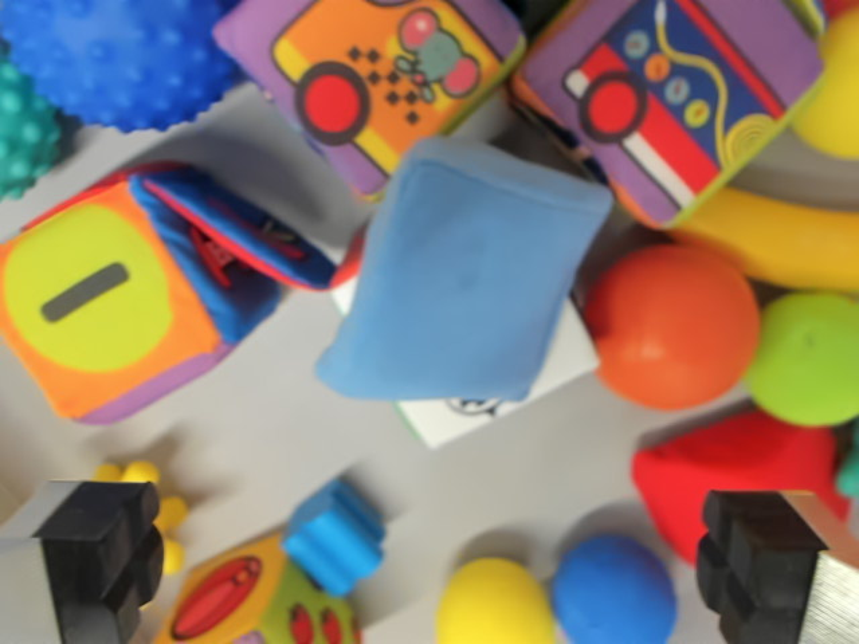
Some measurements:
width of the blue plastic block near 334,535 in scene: 5.2 cm
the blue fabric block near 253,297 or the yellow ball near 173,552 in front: the blue fabric block
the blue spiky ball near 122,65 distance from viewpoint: 23.6 cm
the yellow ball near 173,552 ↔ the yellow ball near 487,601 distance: 15.5 cm
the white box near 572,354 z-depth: 25.5 cm
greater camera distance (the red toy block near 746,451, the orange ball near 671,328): the red toy block
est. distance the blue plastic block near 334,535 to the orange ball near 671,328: 19.0 cm
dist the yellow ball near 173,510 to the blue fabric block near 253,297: 14.6 cm
